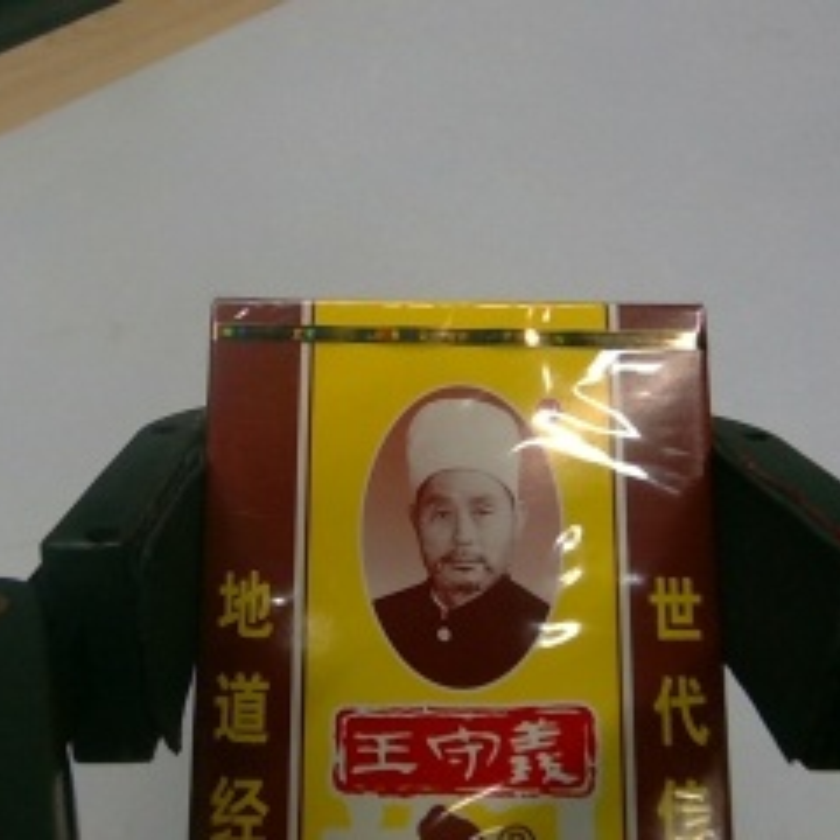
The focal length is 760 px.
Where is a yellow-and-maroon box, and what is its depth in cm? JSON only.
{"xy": [463, 677], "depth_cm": 8.3}
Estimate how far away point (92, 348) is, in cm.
24.1
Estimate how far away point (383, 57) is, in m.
0.32
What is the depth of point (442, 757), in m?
0.08
